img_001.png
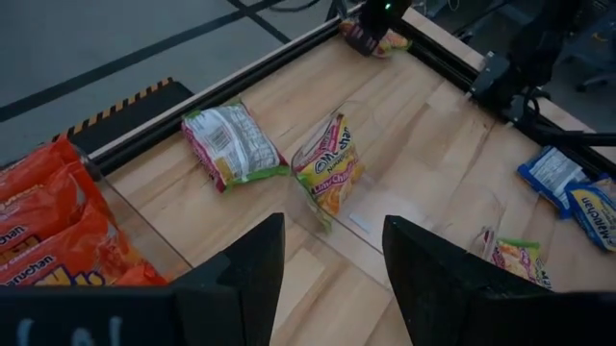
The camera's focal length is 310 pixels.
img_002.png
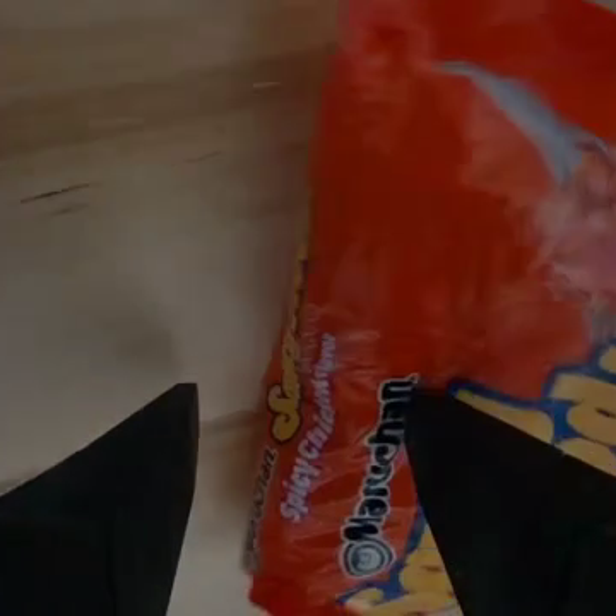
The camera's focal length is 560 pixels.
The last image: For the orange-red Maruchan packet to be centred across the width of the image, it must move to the left.
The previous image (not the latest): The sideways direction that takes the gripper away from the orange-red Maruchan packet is right.
